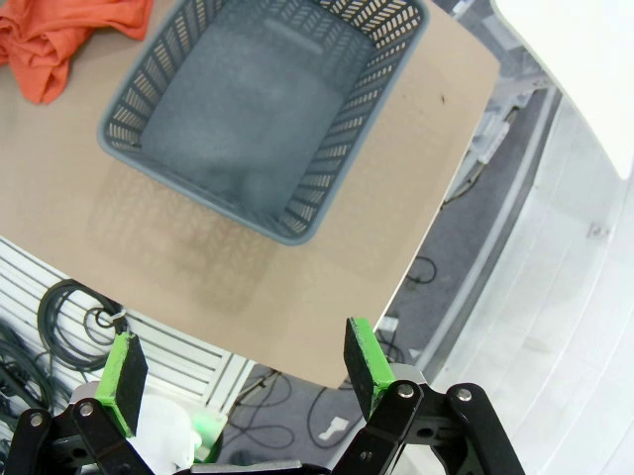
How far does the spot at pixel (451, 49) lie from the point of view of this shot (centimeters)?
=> Roughly 41.0 centimeters.
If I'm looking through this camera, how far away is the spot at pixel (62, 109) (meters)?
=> Looks like 0.362 meters.
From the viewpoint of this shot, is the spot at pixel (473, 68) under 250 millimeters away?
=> No
